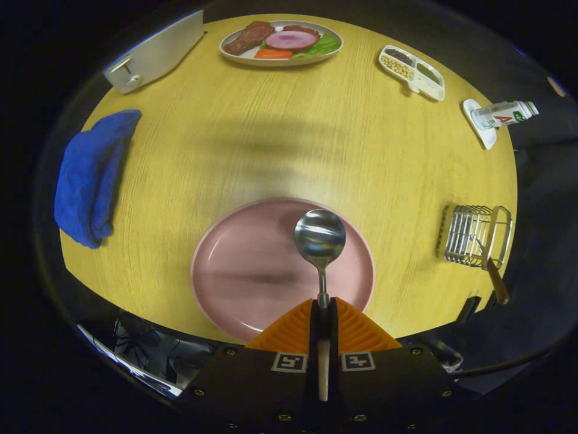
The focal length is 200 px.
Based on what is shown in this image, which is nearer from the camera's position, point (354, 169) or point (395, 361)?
point (395, 361)

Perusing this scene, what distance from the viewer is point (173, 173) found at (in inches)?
8.68

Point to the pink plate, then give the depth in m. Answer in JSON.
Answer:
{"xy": [243, 271], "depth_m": 0.218}

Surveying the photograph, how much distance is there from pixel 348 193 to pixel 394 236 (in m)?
0.095

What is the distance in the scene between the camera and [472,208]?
0.214 m

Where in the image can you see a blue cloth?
(91,175)

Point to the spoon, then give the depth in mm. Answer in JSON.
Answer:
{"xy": [320, 238], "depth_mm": 140}

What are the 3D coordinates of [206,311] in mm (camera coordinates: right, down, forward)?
(-103, 123, 193)

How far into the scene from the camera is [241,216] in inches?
8.10

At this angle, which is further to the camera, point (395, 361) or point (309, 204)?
point (309, 204)

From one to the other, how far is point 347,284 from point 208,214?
195 mm

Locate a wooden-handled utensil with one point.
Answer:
[495,274]

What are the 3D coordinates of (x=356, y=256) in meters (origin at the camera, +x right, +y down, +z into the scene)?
(0.078, 0.054, 0.219)

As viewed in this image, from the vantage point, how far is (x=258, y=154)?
227 mm

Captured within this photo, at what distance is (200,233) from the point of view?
22.4cm

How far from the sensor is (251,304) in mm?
221

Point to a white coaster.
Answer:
[487,137]

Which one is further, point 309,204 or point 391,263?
point 391,263

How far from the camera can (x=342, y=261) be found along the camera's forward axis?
225mm

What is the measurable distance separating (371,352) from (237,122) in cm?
28.3

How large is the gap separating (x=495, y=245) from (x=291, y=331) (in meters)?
0.548

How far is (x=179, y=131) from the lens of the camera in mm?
219

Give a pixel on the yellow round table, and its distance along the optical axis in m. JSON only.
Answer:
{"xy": [309, 138], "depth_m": 0.231}
